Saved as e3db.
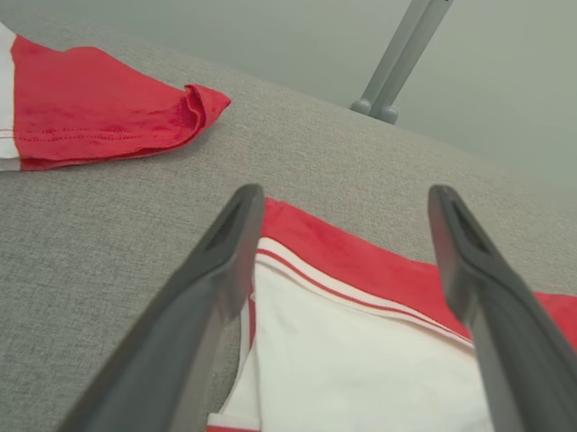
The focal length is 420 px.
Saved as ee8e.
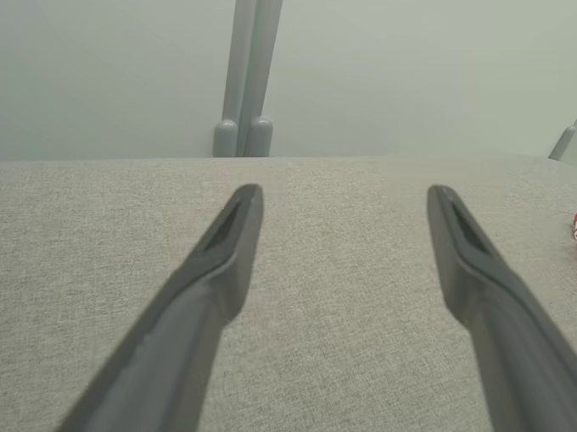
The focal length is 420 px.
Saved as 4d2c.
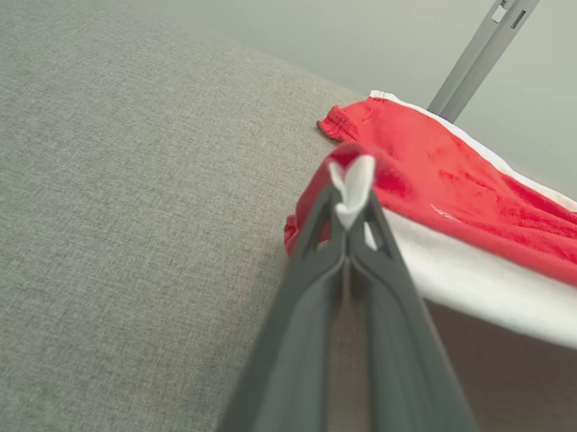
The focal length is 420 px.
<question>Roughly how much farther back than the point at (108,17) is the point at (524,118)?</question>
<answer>about 402 millimeters</answer>
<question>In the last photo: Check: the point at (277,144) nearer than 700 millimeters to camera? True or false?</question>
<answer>true</answer>
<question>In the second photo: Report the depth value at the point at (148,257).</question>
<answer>about 255 millimeters</answer>
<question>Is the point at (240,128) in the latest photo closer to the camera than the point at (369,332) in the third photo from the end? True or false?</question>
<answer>false</answer>
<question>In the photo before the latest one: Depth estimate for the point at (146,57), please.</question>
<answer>about 562 millimeters</answer>
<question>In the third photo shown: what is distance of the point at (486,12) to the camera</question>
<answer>about 639 millimeters</answer>
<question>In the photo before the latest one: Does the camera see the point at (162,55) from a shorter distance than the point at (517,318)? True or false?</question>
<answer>false</answer>
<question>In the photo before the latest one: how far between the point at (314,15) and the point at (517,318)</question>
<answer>about 639 millimeters</answer>
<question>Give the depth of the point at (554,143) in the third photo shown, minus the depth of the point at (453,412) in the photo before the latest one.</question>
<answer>568 millimeters</answer>
